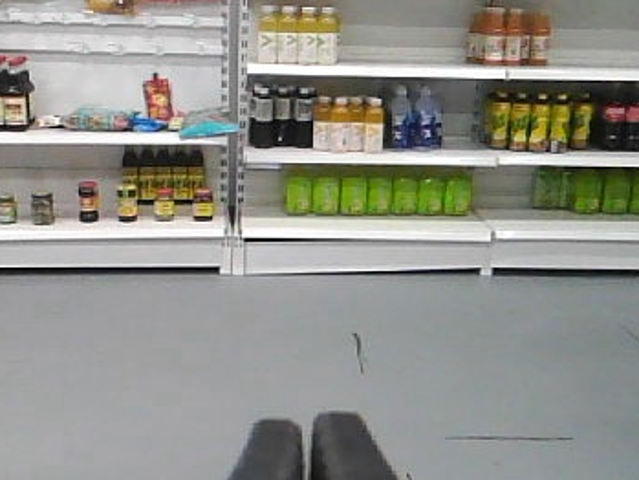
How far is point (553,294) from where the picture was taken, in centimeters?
about 302 cm

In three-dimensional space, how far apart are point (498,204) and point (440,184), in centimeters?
about 35 cm

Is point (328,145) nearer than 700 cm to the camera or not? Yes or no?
yes

